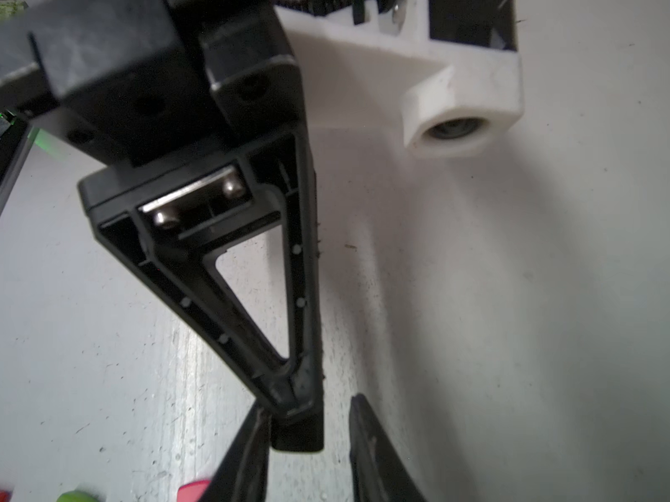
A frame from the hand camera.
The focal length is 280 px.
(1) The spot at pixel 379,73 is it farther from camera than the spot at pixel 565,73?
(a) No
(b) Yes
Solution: a
